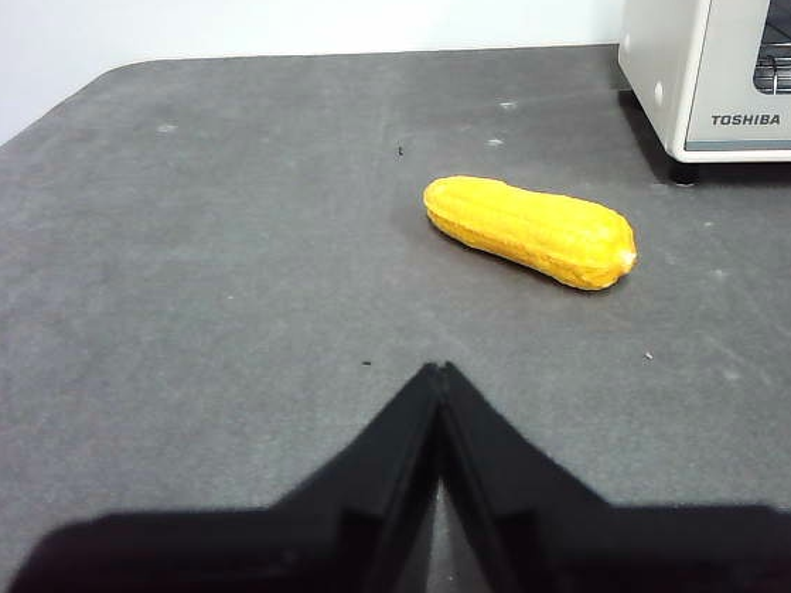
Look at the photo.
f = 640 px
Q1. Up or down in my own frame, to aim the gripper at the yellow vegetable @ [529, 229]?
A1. Down.

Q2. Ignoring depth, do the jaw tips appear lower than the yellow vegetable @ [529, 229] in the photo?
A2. Yes.

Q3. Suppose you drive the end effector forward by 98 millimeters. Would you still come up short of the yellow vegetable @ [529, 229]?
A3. Yes.

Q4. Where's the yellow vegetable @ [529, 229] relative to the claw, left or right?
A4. right

